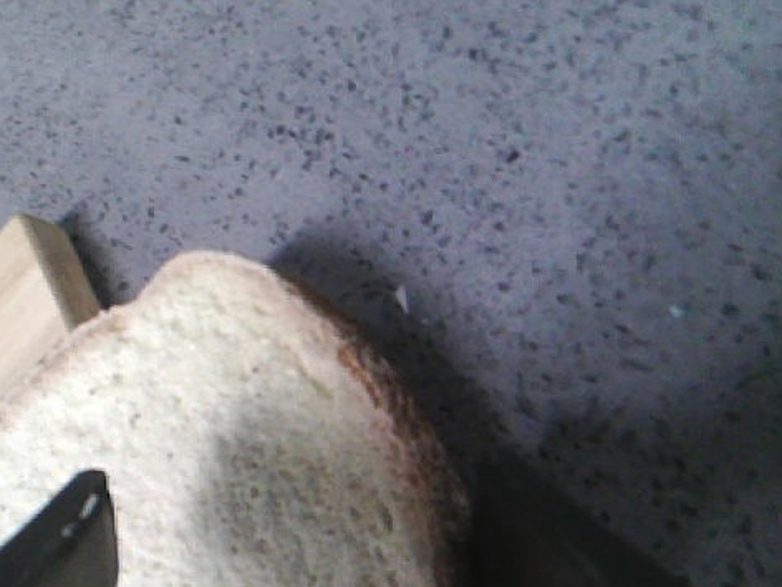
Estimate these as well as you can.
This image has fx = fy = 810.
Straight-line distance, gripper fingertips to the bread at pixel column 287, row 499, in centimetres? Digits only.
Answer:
1.7
